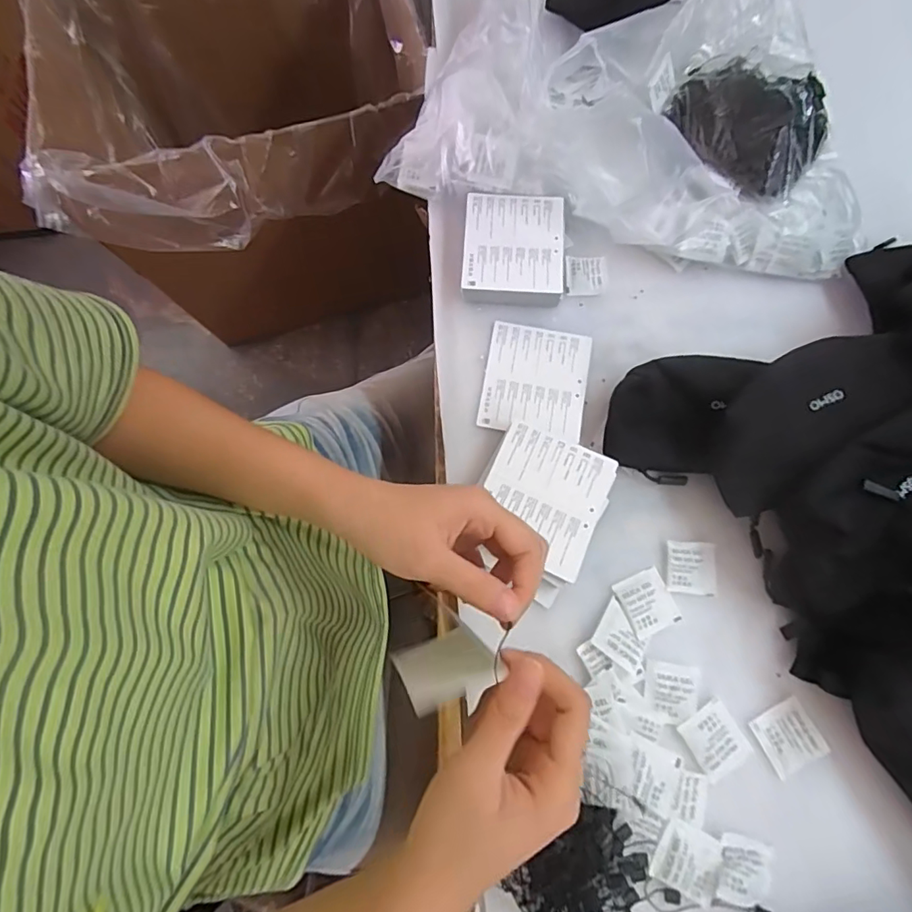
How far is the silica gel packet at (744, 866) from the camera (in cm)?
34.2
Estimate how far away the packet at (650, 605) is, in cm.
39.4
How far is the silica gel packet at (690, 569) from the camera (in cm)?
40.4
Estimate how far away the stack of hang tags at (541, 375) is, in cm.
45.3
